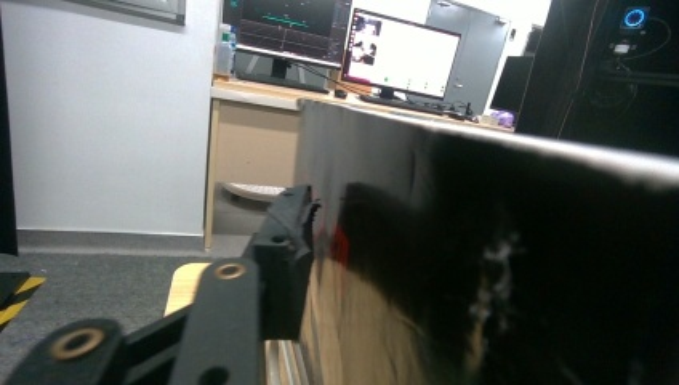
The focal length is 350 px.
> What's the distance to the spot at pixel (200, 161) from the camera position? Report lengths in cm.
142.7 centimetres.
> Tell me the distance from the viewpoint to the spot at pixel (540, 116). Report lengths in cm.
147.6 centimetres.
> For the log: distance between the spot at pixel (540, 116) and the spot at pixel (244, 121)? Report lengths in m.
1.249 metres.
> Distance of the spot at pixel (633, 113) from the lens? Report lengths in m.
1.373 metres.
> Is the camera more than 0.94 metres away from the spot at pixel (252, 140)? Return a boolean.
True
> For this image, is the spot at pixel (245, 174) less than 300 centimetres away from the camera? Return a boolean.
True
